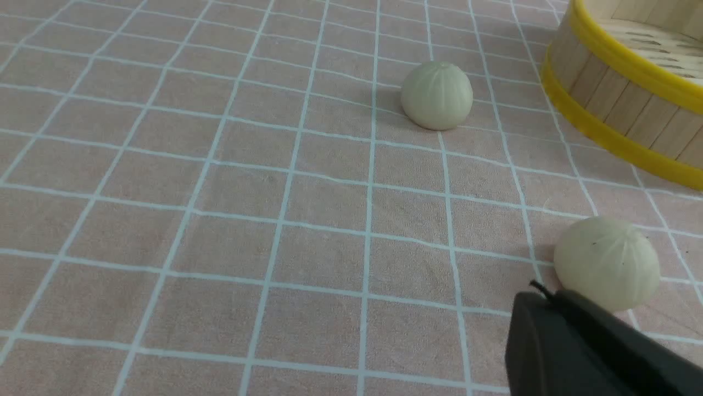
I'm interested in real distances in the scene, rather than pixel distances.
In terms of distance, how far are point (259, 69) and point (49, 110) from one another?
0.142 metres

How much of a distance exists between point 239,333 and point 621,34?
461 millimetres

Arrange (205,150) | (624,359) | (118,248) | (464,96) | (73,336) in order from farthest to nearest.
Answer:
(464,96) > (205,150) > (118,248) > (73,336) > (624,359)

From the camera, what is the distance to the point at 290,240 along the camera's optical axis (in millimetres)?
262

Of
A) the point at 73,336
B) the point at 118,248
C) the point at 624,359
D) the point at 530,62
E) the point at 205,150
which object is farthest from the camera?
the point at 530,62

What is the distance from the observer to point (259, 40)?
404 mm

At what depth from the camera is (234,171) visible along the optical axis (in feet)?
0.953

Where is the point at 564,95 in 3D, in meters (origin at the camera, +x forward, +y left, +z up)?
(0.399, -0.168, 0.087)

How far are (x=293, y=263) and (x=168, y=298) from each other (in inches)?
2.37

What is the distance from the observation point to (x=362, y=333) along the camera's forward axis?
0.757 ft

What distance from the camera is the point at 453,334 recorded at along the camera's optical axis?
0.785 ft

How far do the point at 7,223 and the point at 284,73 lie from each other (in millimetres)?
209

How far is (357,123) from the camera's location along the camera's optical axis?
34.8cm

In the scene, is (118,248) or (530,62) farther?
(530,62)

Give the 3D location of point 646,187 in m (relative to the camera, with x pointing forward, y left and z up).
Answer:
(0.356, -0.208, 0.012)

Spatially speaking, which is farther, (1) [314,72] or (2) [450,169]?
(1) [314,72]

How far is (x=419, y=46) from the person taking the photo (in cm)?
45.2

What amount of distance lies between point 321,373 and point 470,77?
0.992ft

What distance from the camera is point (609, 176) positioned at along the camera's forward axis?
14.10 inches

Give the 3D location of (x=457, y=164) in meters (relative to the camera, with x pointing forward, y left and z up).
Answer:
(0.335, -0.069, 0.027)

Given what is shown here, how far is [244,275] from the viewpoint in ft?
0.791

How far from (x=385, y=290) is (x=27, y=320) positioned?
0.516ft

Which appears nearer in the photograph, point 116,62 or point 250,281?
point 250,281
